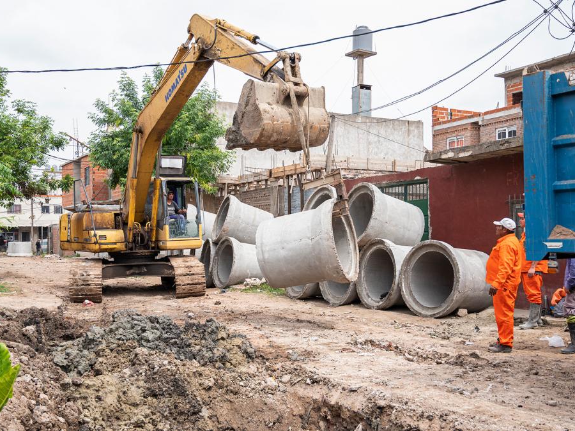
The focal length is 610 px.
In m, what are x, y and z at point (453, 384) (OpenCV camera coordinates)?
(1.49, 1.52, 5.51)

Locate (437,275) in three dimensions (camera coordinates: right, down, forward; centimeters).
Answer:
(269, 108, 1101)

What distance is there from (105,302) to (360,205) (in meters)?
5.61

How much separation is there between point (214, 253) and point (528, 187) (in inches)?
429

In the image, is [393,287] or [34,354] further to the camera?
[393,287]

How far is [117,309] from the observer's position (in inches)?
440

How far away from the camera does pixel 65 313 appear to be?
1042cm

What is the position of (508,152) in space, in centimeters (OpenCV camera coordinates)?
(378, -108, 1048)

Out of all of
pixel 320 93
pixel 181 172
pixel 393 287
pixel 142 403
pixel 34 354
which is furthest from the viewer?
pixel 181 172

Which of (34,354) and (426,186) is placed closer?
(34,354)

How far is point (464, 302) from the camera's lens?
31.6 feet

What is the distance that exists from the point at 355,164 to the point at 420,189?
20.4 feet

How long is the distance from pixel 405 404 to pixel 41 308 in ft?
22.8

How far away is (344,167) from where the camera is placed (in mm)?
18995

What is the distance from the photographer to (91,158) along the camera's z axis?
2046 cm

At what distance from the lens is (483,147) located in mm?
10599

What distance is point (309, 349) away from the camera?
7185mm

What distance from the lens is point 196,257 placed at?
1382 centimetres

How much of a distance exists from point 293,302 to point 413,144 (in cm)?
2072

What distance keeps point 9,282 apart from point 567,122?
15.5m

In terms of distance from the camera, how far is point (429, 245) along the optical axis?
32.8 ft

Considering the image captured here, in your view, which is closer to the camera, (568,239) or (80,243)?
(568,239)

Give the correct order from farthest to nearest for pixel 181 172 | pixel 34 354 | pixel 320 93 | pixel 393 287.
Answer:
pixel 181 172 > pixel 393 287 > pixel 320 93 > pixel 34 354
